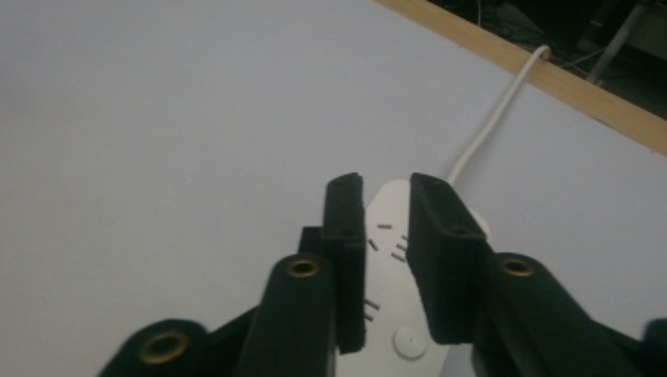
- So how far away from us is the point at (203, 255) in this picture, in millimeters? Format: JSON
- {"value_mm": 222}
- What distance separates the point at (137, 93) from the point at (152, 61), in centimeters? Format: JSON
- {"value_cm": 4.4}
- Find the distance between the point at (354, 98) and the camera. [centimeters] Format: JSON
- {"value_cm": 32.5}
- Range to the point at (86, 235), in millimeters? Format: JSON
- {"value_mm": 223}
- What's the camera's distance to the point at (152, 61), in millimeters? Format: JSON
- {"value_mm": 331}
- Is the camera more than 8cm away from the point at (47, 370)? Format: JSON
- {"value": true}
